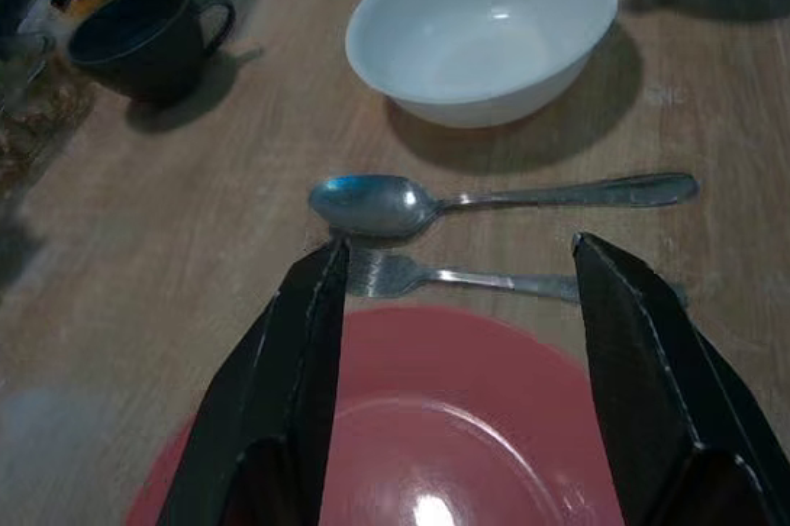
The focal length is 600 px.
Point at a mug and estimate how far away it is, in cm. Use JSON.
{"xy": [142, 47], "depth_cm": 39.0}
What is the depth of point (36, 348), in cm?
32.9
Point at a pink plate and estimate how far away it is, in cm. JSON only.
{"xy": [467, 428], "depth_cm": 23.1}
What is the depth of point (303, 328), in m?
0.081
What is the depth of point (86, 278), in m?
0.354
